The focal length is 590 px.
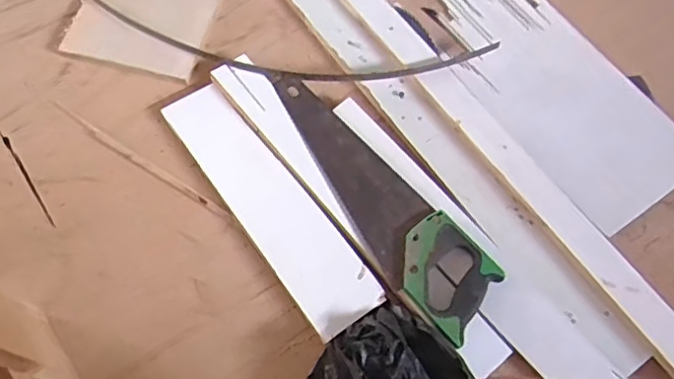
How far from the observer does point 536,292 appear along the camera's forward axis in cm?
76.3

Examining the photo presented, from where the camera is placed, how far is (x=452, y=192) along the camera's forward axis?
832mm

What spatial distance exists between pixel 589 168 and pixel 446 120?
0.24m

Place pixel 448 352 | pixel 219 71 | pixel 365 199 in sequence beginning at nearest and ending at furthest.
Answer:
pixel 448 352 < pixel 365 199 < pixel 219 71

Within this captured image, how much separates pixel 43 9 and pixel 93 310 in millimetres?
520

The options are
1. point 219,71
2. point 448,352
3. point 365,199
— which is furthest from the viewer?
point 219,71

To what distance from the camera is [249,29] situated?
95.4 cm

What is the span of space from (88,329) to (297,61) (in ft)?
1.61

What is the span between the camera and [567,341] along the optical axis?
74.0cm

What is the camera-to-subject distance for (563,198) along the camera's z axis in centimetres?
81.2

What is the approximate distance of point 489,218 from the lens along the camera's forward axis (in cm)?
81.0

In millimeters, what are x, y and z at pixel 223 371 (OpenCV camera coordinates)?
(-141, 224, 731)

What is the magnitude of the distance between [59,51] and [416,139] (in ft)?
1.86

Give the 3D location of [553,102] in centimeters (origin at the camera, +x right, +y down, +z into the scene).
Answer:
(33.4, -13.5, 91.5)

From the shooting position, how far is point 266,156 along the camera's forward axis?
83.7cm

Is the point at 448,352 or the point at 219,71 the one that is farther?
the point at 219,71

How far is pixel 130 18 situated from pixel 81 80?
0.12 meters

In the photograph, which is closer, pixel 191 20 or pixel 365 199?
pixel 365 199

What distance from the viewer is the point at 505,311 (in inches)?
29.73

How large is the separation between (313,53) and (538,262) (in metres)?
0.46

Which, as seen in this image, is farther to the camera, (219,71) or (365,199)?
(219,71)

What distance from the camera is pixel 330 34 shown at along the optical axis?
3.071 ft

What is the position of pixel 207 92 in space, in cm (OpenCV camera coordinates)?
(-19.4, -14.5, 88.5)
